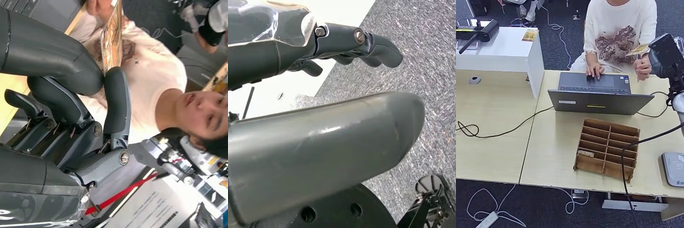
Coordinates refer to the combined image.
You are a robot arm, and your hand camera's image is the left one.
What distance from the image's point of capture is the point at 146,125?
2.292 feet

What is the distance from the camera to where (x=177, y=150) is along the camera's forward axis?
75.10 inches

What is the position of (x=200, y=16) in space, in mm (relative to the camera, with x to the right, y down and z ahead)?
(809, -907, 1927)

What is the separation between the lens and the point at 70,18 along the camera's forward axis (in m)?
0.52

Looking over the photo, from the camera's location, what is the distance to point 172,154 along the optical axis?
77.86 inches

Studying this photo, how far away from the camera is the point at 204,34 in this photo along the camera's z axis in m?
1.90

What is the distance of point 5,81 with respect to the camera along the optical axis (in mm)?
519

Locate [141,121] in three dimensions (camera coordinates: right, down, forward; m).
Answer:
(0.092, 0.025, 0.699)

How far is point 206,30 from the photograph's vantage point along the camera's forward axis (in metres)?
1.86

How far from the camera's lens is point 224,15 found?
1665 mm
